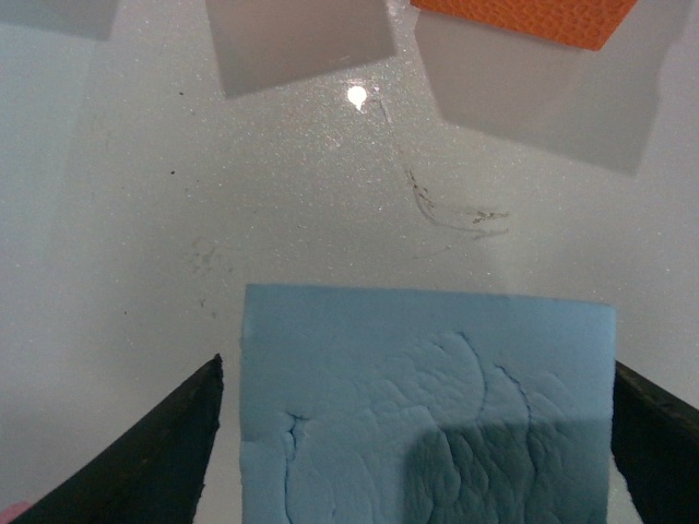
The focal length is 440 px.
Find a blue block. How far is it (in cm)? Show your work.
Location: (399, 406)
Edge pixels: (240, 404), (612, 404)
Apparent span = 612 - 240 = 372 px
Physical span ~ 6.0 cm
Distance from the camera = focal length * physical span / apparent span = 440 * 6.0 / 372 = 7.1 cm
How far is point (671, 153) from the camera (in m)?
0.127
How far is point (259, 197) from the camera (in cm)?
14.2
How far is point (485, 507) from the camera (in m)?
0.068
